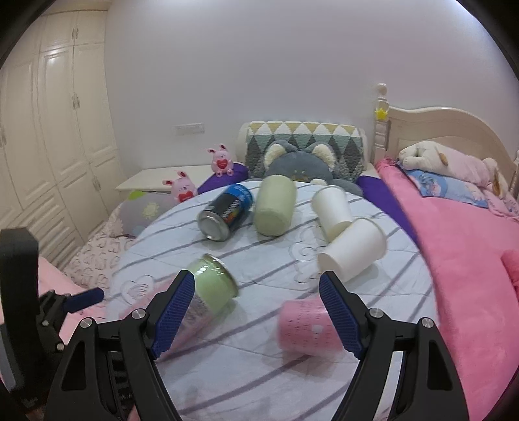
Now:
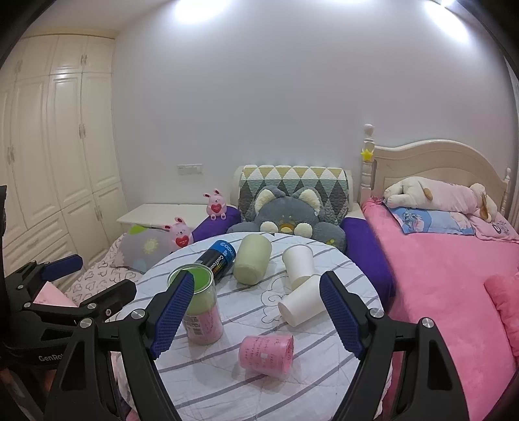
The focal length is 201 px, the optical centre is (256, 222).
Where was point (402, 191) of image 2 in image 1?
[417, 154]
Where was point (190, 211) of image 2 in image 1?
[192, 172]
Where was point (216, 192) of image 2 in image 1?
[222, 147]
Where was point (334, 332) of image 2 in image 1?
[385, 292]
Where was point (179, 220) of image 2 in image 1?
[182, 174]
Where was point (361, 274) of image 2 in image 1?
[397, 227]
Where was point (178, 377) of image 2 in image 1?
[189, 367]
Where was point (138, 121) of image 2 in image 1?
[135, 85]
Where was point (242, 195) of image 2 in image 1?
[249, 151]
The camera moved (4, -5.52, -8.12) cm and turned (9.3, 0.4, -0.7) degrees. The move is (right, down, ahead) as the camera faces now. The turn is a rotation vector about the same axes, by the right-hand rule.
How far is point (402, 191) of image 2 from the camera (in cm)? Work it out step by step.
In image 1: (417, 154)
Lens distortion: too large to triangulate
Depth by eye ≈ 97.4 cm
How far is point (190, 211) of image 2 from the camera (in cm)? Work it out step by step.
In image 1: (192, 172)
Lens distortion: small
Corrected for the turn = (192, 172) rotated by (-9.3, -0.4, 0.7) degrees = (193, 205)
Disparity in y = 205 - 211 = -6 px, too small to triangulate
Depth by eye ≈ 146.8 cm
